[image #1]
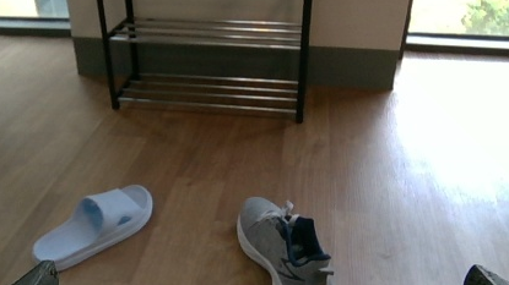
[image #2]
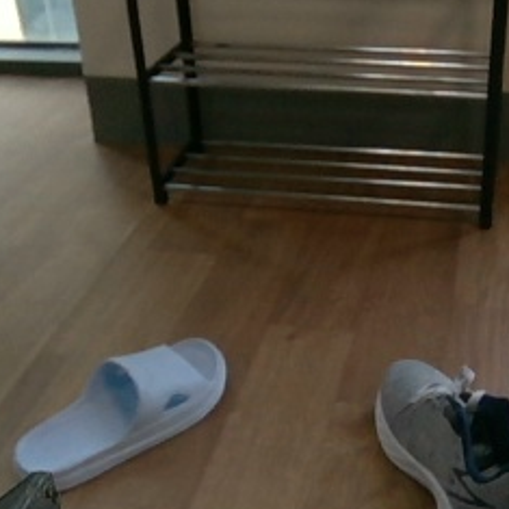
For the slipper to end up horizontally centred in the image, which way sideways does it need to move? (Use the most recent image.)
right
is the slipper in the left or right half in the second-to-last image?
left
